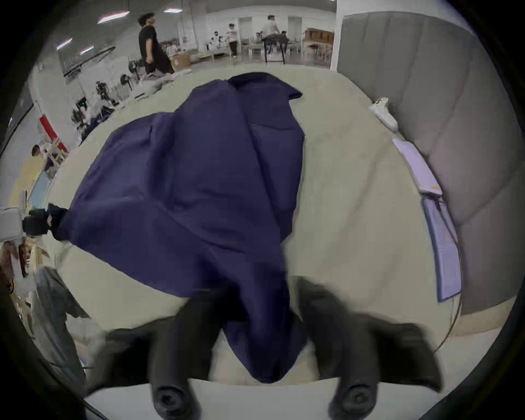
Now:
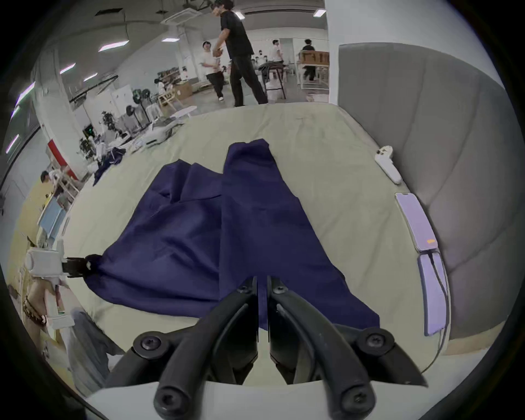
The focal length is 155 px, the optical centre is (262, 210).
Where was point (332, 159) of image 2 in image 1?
[323, 103]
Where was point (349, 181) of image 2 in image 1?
[341, 121]
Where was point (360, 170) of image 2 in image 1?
[354, 116]
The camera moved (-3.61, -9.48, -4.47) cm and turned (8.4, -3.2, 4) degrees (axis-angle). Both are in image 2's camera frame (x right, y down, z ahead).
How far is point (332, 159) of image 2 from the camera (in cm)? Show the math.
Match in image 1: (323, 103)
Lens distortion: too large to triangulate
Estimated depth ≈ 39.3 cm
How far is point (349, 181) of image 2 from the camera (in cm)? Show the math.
Match in image 1: (341, 121)
Lens distortion: too large to triangulate
Estimated depth ≈ 33.7 cm
